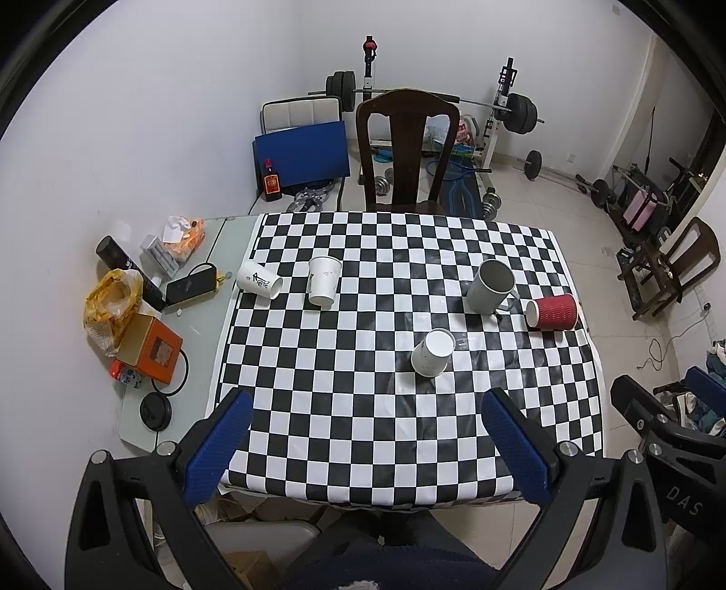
Question: What's the camera's distance to point x=213, y=481?
1. 6.1 in
2. 2.8 in
3. 1.3 in
4. 13.0 in
Answer: 2. 2.8 in

Question: How far are point x=352, y=281 and point x=213, y=481 from each other?
1. 14.6 in
2. 21.6 in
3. 32.0 in
Answer: 2. 21.6 in

Question: farther from camera: point x=208, y=311 than point x=341, y=123?
1. Yes
2. No
Answer: 2. No

